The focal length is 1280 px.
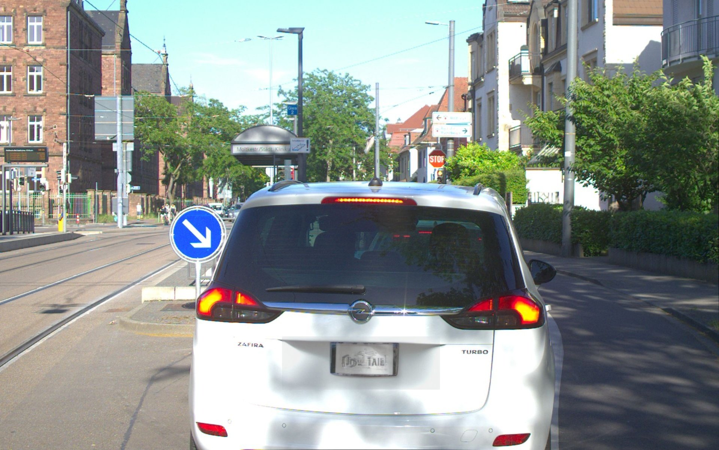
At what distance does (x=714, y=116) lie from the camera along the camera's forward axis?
92.8ft

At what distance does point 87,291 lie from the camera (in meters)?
21.8

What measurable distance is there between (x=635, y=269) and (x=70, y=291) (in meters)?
12.9

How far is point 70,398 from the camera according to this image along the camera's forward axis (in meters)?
10.0

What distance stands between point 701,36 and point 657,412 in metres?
30.4

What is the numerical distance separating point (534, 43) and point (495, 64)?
4828 mm

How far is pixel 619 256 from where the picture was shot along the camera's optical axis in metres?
33.6

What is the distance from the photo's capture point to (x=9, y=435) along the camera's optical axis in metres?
8.43

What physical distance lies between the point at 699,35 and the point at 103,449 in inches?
1325

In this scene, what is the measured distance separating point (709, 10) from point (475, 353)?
34.3 meters

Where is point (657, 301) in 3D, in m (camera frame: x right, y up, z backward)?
(4.85, -1.30, -20.74)

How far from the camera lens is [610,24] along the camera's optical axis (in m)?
50.7

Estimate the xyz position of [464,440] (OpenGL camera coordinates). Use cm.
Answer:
(48, -98, -574)

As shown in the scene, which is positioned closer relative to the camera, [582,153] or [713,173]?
[713,173]

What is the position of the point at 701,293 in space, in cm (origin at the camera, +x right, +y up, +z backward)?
(586, -124, -2185)

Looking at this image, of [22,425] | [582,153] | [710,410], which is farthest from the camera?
[582,153]

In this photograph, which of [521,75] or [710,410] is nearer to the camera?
[710,410]

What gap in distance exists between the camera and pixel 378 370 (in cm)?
582

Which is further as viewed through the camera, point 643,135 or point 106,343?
point 643,135

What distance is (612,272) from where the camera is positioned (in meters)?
27.5

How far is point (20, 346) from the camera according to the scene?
13472mm

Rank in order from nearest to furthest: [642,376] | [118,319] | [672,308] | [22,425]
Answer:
[22,425], [642,376], [118,319], [672,308]

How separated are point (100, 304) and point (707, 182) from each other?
793 inches
